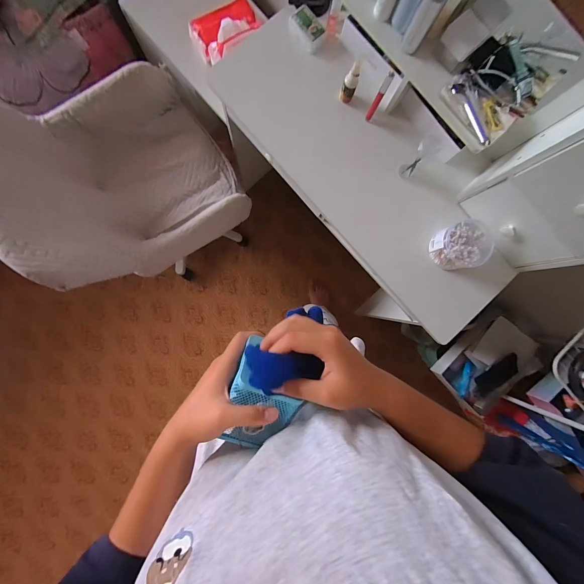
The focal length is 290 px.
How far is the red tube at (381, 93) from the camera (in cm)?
59.4
